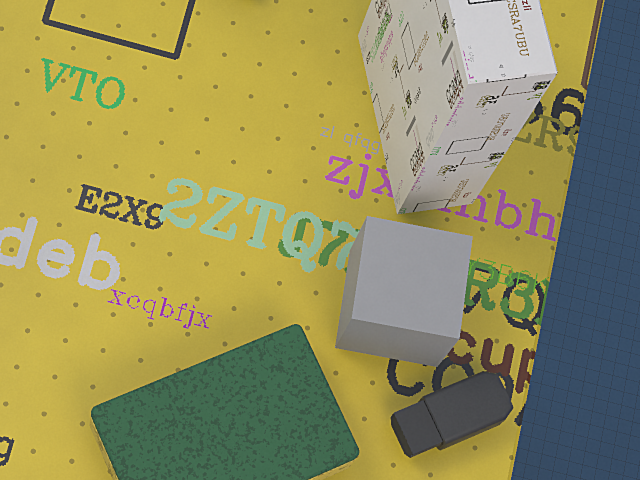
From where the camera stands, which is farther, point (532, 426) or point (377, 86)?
point (532, 426)

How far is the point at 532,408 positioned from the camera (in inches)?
67.81

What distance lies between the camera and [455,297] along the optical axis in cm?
83.0

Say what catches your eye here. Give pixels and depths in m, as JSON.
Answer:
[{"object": "cube", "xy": [404, 292], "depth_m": 0.827}, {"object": "box", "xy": [452, 90], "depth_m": 0.768}]

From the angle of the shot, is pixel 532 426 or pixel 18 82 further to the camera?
pixel 532 426

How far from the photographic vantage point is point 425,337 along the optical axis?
0.830 m

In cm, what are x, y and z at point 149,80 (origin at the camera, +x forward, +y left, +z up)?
(89.6, 8.2, 7.7)

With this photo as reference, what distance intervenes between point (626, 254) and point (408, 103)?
982 mm

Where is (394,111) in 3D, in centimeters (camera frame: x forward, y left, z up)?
(86.8, -3.5, 6.0)

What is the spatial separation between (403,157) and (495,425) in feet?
0.430

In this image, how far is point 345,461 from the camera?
2.698ft

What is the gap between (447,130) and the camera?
79.1cm

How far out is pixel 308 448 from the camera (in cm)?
82.1

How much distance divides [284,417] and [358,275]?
0.233 ft

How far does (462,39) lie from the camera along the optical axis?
0.749m

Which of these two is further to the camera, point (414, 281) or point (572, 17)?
point (572, 17)

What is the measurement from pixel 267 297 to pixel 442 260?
8.8cm

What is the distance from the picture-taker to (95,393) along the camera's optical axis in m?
0.843
